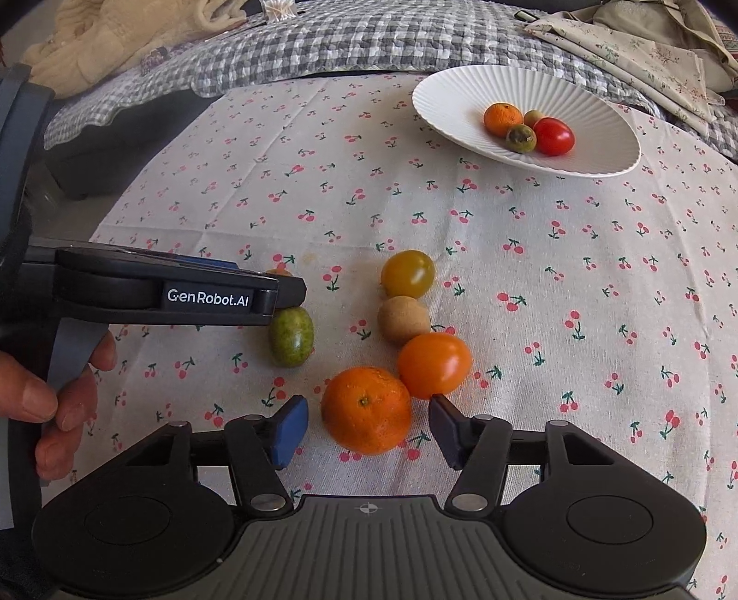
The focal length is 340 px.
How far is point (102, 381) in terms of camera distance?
0.673ft

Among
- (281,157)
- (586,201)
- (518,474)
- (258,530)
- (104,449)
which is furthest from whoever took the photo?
(281,157)

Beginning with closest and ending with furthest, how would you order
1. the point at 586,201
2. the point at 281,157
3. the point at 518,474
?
the point at 518,474, the point at 586,201, the point at 281,157

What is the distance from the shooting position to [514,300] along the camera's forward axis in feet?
0.633

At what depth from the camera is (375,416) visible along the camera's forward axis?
0.143 meters

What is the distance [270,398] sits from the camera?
0.187 metres

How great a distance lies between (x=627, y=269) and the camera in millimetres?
192

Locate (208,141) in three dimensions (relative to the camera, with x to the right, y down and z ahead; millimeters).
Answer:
(-199, -218, 349)

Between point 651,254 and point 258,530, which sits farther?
point 651,254

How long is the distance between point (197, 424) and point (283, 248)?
0.135 meters

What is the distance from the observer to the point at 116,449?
0.178 meters

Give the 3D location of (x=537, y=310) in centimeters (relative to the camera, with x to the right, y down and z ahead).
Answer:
(9.9, -0.5, 18.8)

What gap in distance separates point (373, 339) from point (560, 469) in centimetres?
14.0

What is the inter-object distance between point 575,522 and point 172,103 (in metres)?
0.758

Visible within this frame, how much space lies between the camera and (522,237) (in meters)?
0.218

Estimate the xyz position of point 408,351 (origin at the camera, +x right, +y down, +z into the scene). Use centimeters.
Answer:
(1.8, 1.5, 16.6)

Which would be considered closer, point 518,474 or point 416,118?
point 518,474

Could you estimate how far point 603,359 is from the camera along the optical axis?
0.167 metres

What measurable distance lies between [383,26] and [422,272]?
16.91 inches

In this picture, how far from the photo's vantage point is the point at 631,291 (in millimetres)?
184

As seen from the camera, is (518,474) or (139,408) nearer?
(518,474)

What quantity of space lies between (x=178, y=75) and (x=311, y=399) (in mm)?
680

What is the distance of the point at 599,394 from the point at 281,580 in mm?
186
